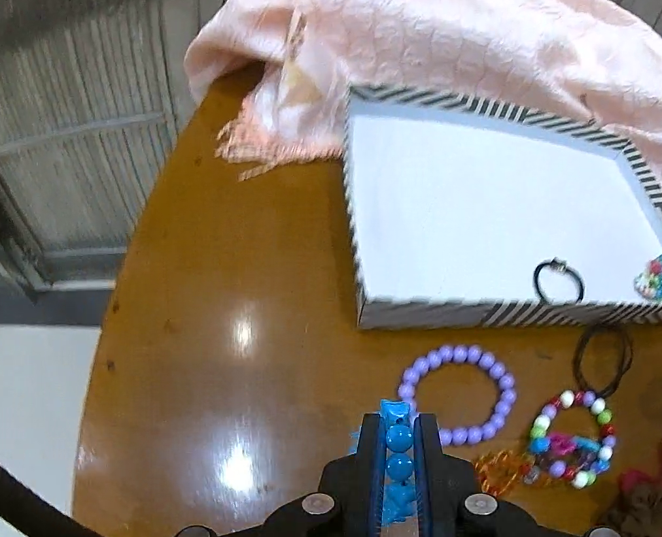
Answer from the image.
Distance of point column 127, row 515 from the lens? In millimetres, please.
174
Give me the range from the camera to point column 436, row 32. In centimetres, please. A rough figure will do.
33
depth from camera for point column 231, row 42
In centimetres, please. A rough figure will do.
34
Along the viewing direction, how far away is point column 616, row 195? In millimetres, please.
347
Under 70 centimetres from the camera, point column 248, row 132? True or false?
true
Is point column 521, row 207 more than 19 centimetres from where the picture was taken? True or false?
true
